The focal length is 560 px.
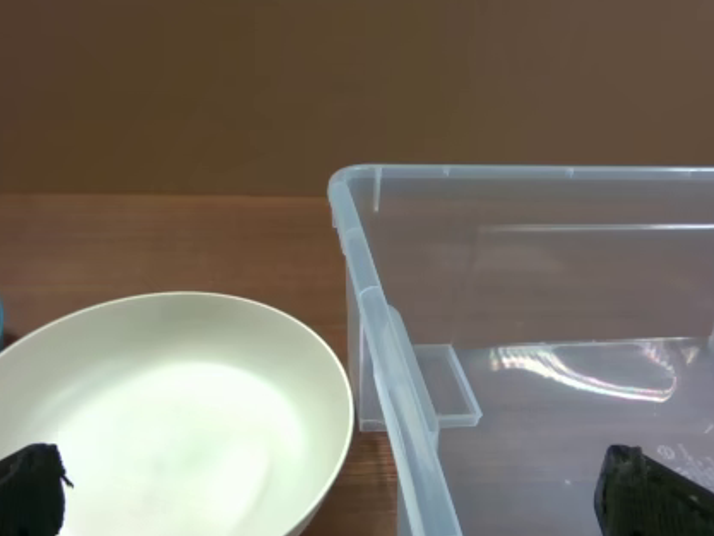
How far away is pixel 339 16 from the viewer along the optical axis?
52.3 cm

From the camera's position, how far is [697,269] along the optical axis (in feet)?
1.311

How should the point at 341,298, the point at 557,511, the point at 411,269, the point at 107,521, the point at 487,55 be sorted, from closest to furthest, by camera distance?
the point at 107,521 → the point at 557,511 → the point at 411,269 → the point at 341,298 → the point at 487,55

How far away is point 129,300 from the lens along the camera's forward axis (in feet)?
1.139

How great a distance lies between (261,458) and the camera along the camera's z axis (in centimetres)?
30.7

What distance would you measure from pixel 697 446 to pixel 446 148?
14.67 inches

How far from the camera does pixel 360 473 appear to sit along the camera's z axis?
30.4cm

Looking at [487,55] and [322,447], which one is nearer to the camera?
[322,447]

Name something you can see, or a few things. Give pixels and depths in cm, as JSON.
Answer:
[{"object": "cream bowl", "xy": [153, 428], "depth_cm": 31.8}]

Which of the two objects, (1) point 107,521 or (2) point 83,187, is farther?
(2) point 83,187

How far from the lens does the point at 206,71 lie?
534mm

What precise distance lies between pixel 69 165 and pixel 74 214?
61mm

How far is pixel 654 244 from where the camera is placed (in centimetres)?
38.3

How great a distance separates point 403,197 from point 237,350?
0.144m

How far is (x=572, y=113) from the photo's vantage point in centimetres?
60.4

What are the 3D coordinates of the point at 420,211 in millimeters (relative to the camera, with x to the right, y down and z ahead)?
(39, -35, 346)

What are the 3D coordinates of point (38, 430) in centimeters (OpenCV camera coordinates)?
(-17.6, 9.0, 29.7)

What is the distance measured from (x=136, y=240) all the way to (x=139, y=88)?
0.153m
